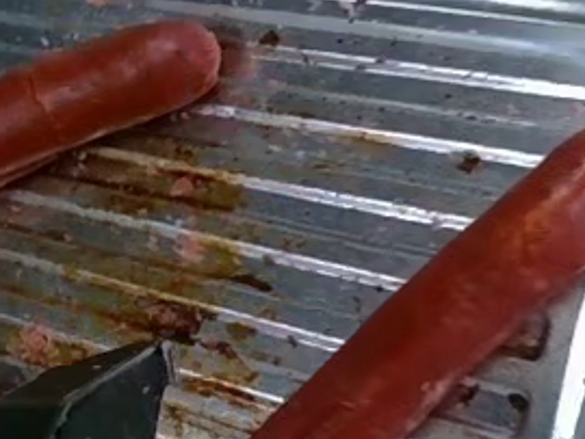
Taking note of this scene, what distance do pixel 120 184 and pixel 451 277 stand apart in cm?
7.7

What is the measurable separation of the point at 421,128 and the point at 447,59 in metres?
0.014

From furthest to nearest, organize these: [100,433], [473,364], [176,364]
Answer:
[176,364] → [473,364] → [100,433]

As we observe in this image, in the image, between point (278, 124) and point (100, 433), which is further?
point (278, 124)

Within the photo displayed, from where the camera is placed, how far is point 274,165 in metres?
0.163

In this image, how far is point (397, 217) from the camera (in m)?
0.149

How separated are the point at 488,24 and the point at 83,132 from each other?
7.8cm

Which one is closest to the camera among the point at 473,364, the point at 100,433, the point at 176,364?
the point at 100,433

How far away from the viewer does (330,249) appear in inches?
6.02

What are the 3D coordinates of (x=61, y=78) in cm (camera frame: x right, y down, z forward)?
(-4.2, -2.5, 16.5)

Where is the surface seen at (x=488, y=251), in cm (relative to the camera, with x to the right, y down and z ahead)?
(2.9, 0.5, 12.4)

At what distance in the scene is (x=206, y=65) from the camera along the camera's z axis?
164 millimetres

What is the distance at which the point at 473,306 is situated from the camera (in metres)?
0.123

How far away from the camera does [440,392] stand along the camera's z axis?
0.126m

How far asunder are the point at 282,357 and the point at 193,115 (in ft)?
0.174

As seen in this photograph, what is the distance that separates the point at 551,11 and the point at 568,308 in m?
0.053

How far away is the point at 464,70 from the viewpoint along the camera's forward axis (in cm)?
15.2

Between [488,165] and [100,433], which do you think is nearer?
[100,433]

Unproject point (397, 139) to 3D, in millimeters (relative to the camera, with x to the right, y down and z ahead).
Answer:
(19, -14, 154)

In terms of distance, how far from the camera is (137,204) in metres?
0.172

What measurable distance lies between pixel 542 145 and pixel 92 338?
90 mm

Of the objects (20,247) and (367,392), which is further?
(20,247)

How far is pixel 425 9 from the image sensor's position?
0.159 meters
